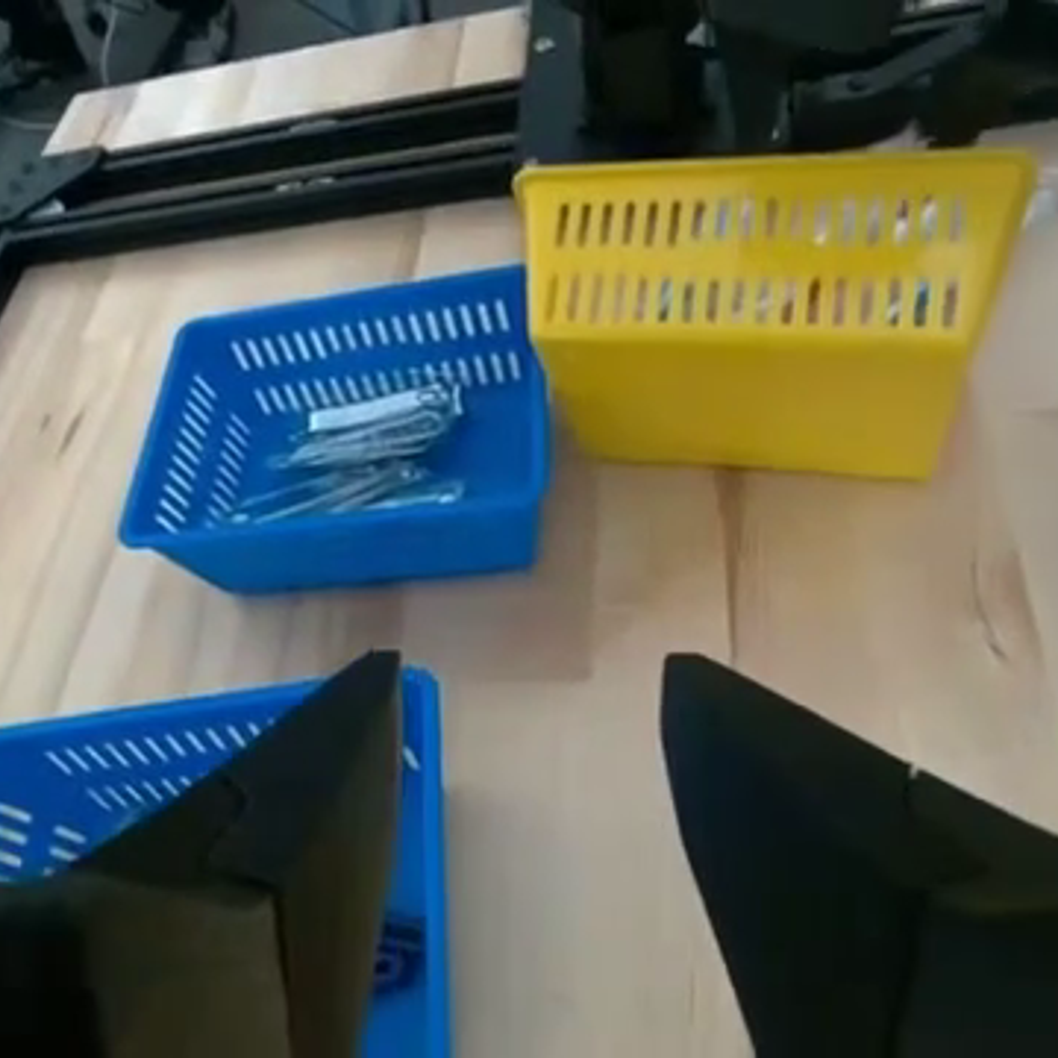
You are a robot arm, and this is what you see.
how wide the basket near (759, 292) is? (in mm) It measures about 135 millimetres.
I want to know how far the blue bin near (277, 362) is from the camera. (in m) Estimated at 0.398 metres.
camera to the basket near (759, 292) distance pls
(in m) The basket near (759, 292) sits about 0.292 metres away.
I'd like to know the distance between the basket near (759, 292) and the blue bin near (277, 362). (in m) Around 0.198 metres.
